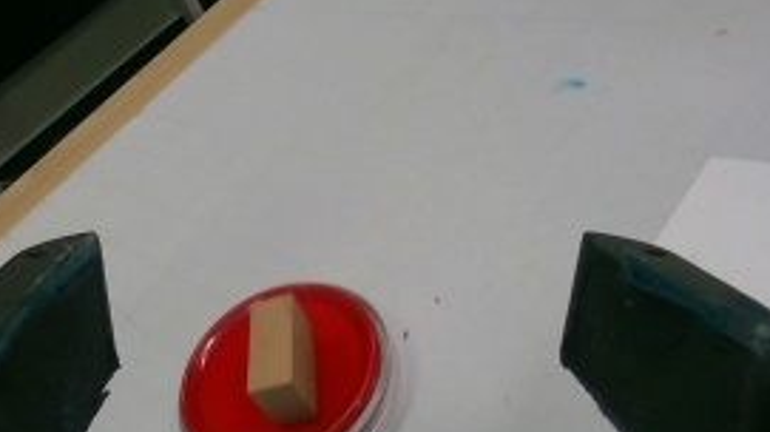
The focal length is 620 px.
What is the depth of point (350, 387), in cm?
20.0
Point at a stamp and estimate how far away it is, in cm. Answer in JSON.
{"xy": [279, 359], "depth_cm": 18.8}
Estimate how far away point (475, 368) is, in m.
0.204
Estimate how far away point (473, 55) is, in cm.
31.1
